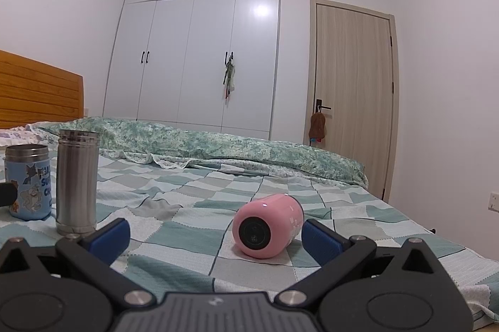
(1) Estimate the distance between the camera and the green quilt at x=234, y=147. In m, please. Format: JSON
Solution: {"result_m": 1.176}
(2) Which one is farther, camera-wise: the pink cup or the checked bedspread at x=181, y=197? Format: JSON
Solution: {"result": "checked bedspread"}
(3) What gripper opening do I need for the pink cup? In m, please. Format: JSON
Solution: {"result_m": 0.077}
